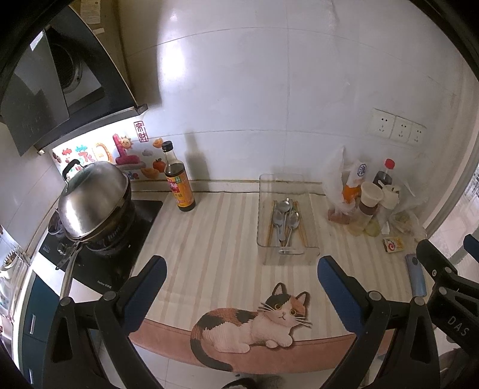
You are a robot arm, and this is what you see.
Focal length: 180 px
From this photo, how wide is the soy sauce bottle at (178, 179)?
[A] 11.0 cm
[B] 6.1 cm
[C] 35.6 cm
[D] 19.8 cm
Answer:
[B] 6.1 cm
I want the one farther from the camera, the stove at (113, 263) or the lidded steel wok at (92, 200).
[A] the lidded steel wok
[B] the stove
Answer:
[B] the stove
